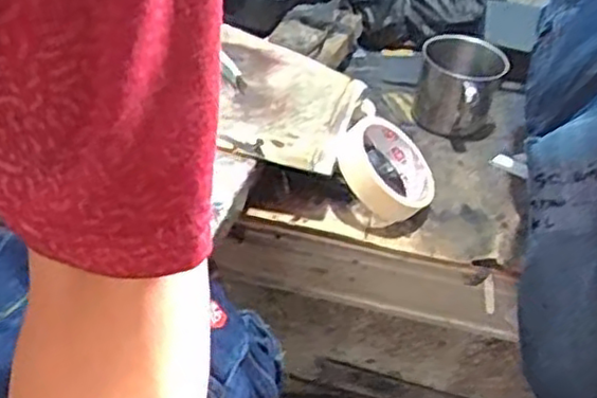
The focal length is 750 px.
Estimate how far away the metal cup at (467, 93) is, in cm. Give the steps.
Edge pixels: (471, 36), (442, 136)
Real size: about 10.5 cm
Apparent size = sqrt((471 - 442)^2 + (136 - 36)^2) = 104 px
Distance from the camera = focal length * real size / apparent size = 750 * 10.5 / 104 = 75.7 cm
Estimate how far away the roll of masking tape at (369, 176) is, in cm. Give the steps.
Edge pixels: (352, 125), (417, 212)
Real size: about 9.3 cm
Apparent size = sqrt((417 - 352)^2 + (212 - 125)^2) = 109 px
Distance from the camera = focal length * real size / apparent size = 750 * 9.3 / 109 = 64.0 cm
